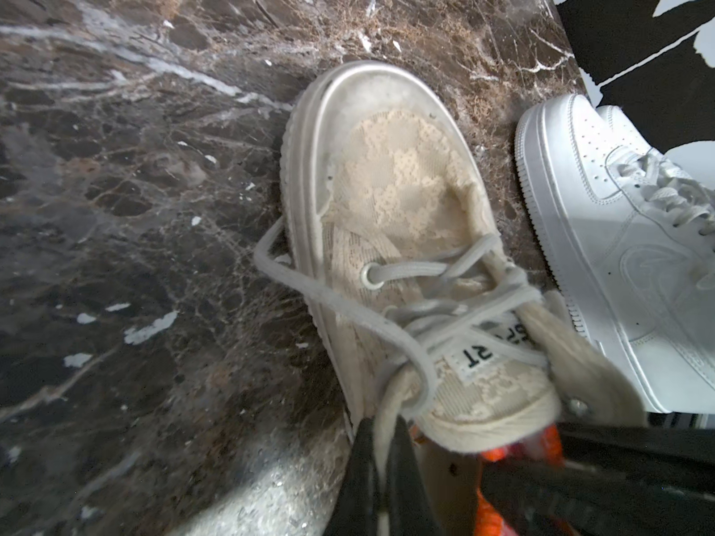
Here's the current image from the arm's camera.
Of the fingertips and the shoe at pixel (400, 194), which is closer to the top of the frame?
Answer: the shoe at pixel (400, 194)
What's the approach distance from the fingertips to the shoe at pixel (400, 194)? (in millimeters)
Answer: approximately 66 millimeters
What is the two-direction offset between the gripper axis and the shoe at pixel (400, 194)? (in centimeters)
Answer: 1.1 centimeters right, then 5.3 centimeters up
